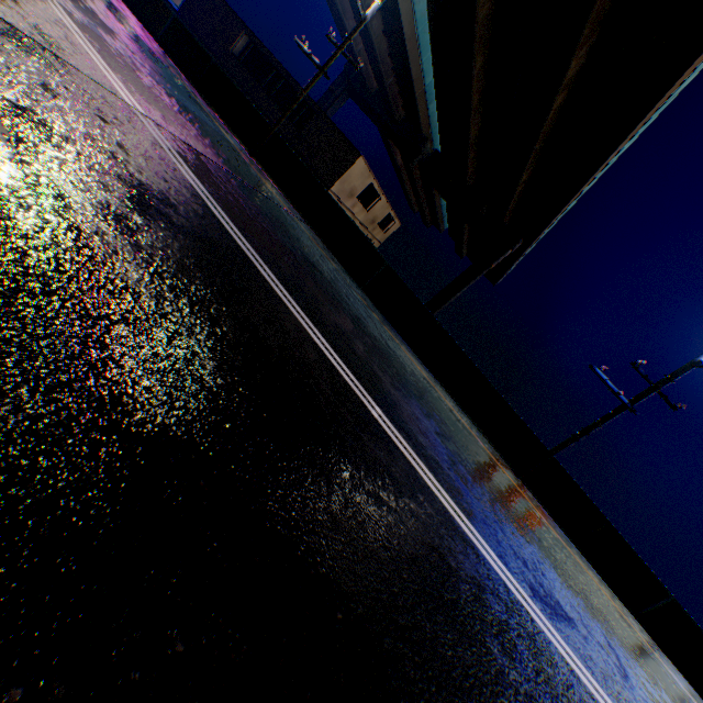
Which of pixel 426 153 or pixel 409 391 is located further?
pixel 426 153

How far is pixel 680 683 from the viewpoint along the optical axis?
9.78 metres

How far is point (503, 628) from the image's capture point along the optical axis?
12.8 ft

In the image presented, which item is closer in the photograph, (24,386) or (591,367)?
(24,386)

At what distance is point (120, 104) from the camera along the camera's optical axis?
5.72 metres

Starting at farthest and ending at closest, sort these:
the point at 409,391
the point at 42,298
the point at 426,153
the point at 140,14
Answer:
1. the point at 426,153
2. the point at 140,14
3. the point at 409,391
4. the point at 42,298

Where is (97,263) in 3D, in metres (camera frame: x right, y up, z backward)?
(-1.98, 0.69, -2.73)

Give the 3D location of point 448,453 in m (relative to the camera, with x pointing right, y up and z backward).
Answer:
(1.96, -2.04, -7.07)

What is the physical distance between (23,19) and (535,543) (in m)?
12.7

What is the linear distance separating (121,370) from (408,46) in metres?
40.4

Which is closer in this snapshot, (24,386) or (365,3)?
(24,386)

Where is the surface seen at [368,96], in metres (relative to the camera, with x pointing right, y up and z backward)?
(2.27, 34.08, -46.91)

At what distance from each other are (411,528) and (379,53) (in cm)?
4378

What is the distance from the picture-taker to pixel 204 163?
7.48 metres

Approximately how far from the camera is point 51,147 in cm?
331

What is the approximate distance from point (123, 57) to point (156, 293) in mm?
8917

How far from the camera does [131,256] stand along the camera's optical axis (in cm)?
314

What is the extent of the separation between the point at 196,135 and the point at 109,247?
7.39 meters

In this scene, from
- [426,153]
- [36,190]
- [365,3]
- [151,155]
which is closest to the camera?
[36,190]

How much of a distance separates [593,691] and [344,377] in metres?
5.34

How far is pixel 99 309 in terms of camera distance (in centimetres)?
244

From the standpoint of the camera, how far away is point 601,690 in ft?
16.1

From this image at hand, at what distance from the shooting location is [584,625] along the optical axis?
6.39 meters
